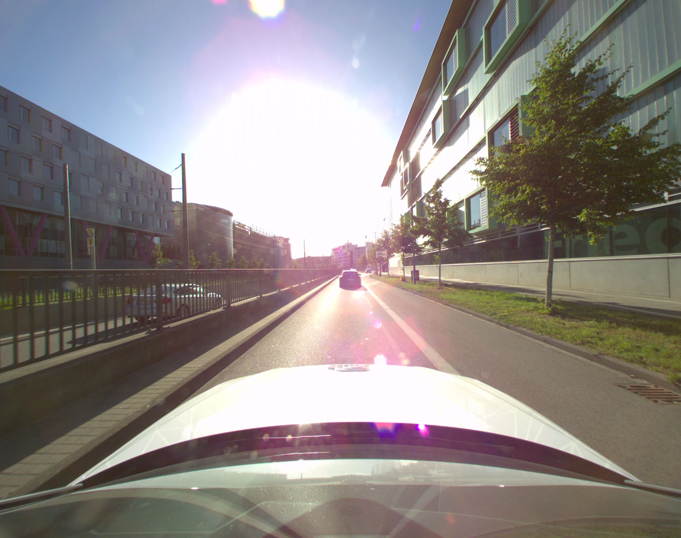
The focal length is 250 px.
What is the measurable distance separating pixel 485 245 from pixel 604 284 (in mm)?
16367

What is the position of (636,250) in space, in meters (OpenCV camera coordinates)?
(11.08, -0.65, 9.67)

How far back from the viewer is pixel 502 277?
1785 centimetres

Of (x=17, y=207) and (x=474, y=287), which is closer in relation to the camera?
(x=474, y=287)

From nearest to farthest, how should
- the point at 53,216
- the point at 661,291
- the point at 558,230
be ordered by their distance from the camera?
the point at 558,230
the point at 661,291
the point at 53,216

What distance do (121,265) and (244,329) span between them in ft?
210

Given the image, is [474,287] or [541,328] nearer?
[541,328]

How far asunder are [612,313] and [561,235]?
245cm

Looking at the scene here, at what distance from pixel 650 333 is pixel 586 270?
8321 mm

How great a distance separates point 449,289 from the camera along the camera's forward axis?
14884 mm

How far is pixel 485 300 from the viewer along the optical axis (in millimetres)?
10082

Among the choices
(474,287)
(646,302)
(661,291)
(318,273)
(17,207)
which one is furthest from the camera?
(17,207)

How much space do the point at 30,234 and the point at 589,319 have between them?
207 ft

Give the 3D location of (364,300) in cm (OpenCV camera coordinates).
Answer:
(93, 157, 1241)

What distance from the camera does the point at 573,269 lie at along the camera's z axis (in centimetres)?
1225

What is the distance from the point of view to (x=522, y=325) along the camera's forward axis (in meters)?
6.08

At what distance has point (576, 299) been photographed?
9.06m

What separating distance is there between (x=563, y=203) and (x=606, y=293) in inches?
241

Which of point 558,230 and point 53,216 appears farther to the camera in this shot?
point 53,216

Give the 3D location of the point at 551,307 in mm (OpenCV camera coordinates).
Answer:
(5903, 1141, 7306)

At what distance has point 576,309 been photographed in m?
7.63

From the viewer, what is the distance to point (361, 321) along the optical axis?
7.50 m

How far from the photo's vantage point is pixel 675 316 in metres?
5.98
